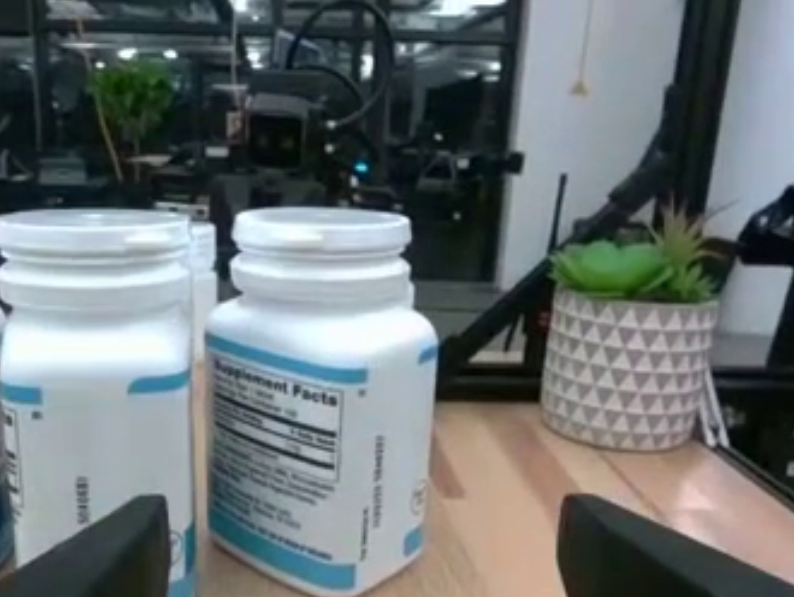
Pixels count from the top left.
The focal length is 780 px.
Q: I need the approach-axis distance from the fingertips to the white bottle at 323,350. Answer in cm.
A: The white bottle at 323,350 is 5.6 cm ahead.
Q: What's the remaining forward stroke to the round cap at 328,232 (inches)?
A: I'd say 2.5 in.
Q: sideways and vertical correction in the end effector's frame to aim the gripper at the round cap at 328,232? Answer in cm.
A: The gripper should go 0.3 cm left and 3.3 cm up.
